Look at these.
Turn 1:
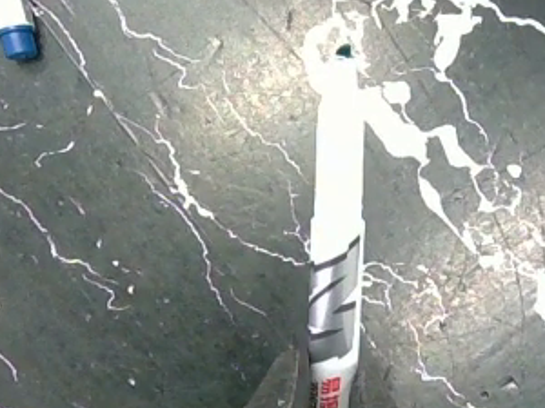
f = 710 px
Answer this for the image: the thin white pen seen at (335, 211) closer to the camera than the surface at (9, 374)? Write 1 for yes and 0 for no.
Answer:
1
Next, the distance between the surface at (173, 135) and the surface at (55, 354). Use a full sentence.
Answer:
A straight line from the surface at (173, 135) to the surface at (55, 354) would be 0.077 meters long.
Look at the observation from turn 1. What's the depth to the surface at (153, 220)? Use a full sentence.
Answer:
Judging by eye, the surface at (153, 220) is 0.221 meters from the camera.
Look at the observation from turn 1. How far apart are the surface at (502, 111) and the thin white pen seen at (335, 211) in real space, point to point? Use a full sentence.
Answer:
The estimated distance from the thin white pen seen at (335, 211) to the surface at (502, 111) is 0.109 meters.
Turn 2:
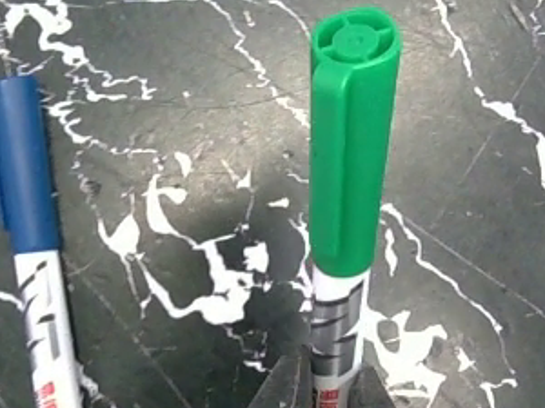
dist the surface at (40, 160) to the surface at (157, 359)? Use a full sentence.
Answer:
The straight-line distance between the surface at (40, 160) and the surface at (157, 359) is 0.057 meters.
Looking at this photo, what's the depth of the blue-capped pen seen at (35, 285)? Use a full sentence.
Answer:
Along the camera's viewing axis, the blue-capped pen seen at (35, 285) is 0.176 meters out.
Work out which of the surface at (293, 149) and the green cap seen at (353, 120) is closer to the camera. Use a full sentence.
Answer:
Of the surface at (293, 149) and the green cap seen at (353, 120), nearest the camera position is the green cap seen at (353, 120).
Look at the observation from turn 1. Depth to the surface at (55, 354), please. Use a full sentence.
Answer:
The z-distance from the camera to the surface at (55, 354) is 0.224 meters.
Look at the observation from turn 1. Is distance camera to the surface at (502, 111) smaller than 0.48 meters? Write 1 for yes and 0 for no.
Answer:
1
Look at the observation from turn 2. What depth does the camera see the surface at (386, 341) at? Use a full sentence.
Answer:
The depth of the surface at (386, 341) is 0.189 meters.
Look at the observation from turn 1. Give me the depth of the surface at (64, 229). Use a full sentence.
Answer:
Relative to the camera, the surface at (64, 229) sits at a depth of 0.223 meters.
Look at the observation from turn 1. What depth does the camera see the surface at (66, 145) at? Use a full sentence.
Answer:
Along the camera's viewing axis, the surface at (66, 145) is 0.222 meters out.
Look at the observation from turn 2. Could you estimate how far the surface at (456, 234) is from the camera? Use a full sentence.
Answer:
The depth of the surface at (456, 234) is 0.191 meters.
